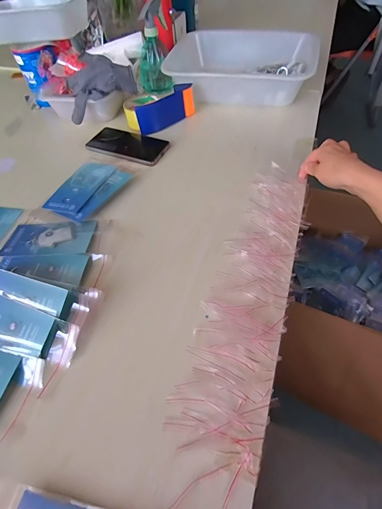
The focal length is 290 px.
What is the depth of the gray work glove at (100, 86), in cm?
64.3
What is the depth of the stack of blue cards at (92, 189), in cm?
52.7
